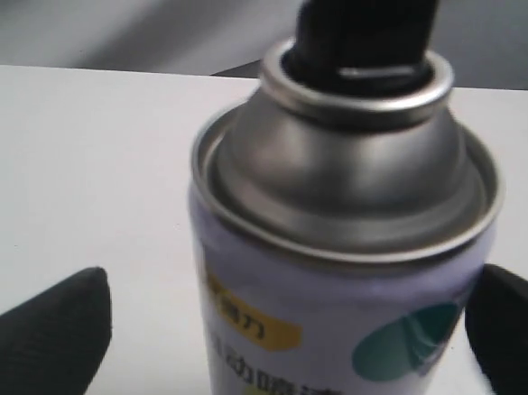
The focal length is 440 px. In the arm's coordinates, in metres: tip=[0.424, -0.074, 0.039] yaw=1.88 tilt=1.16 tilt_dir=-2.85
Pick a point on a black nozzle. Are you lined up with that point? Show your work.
Black nozzle: at (357, 47)
Going straight down, the gripper lands at: (293, 314)
Offset right in the picture ≈ 0.004 m
Offset up in the picture ≈ 0.000 m
Picture right, in the arm's axes = (cos(yaw), sin(yaw)) = (cos(1.88), sin(1.88)) = (-0.304, 0.953)
Picture up, in the arm's axes = (-sin(yaw), cos(yaw)) = (-0.953, -0.304)
Move = offset right * picture right + offset up * picture up = 0.004 * (-0.304, 0.953) + 0.000 * (-0.953, -0.304) = (-0.001, 0.004) m
Goal = tip + move = (0.424, -0.074) + (-0.001, 0.004) = (0.423, -0.070) m
Distance to move = sqrt((-0.001)^2 + 0.004^2) = 0.004 m
Lined up (within 0.02 m)? 0.004 < 0.02, so yes
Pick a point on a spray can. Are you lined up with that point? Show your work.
Spray can: at (346, 202)
Going straight down, the gripper lands at: (293, 314)
Offset right in the picture ≈ 0.003 m
Offset up in the picture ≈ -0.016 m (as if seen from straight overhead; perspective puts the point's pixel above the landing spot)
Picture right, in the arm's axes = (cos(yaw), sin(yaw)) = (cos(1.88), sin(1.88)) = (-0.304, 0.953)
Picture up, in the arm's axes = (-sin(yaw), cos(yaw)) = (-0.953, -0.304)
Move = offset right * picture right + offset up * picture up = 0.003 * (-0.304, 0.953) + (-0.016) * (-0.953, -0.304) = (0.014, 0.008) m
Goal = tip + move = (0.424, -0.074) + (0.014, 0.008) = (0.438, -0.066) m
Distance to move = sqrt(0.014^2 + 0.008^2) = 0.016 m
Lined up (within 0.02 m)? 0.016 < 0.02, so yes
